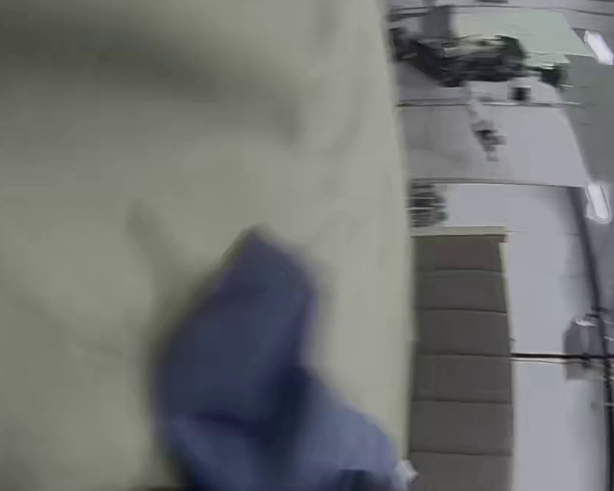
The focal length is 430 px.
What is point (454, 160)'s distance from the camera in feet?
10.274

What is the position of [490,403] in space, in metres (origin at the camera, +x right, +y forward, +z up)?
(0.561, 1.150, -0.463)

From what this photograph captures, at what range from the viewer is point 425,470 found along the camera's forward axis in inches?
42.48

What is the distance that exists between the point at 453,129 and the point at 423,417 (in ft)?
9.067

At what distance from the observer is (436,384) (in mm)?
1230

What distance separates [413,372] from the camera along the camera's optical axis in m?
1.271

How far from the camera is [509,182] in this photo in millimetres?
2878

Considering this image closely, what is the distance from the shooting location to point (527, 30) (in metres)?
3.543

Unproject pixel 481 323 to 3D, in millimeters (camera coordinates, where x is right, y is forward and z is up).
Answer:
(578, 1312, -247)

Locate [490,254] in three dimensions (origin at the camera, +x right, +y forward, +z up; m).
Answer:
(0.668, 1.463, -0.020)

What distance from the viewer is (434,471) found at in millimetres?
1071

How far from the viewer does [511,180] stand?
287.9 centimetres

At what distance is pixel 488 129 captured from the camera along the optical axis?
2.683 metres

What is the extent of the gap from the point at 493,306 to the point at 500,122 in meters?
2.522
